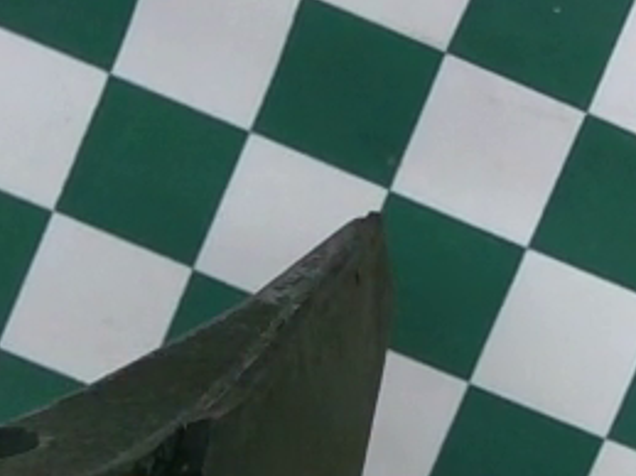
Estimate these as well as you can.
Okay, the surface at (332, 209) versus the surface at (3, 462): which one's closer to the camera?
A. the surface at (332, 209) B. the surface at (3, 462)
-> B. the surface at (3, 462)
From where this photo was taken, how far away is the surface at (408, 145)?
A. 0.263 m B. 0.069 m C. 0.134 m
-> A. 0.263 m
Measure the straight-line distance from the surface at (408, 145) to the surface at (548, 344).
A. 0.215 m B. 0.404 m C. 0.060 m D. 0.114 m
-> C. 0.060 m
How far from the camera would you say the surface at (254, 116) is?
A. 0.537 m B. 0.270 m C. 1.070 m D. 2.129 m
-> B. 0.270 m
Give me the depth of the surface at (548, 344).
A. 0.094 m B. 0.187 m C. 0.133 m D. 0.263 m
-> D. 0.263 m
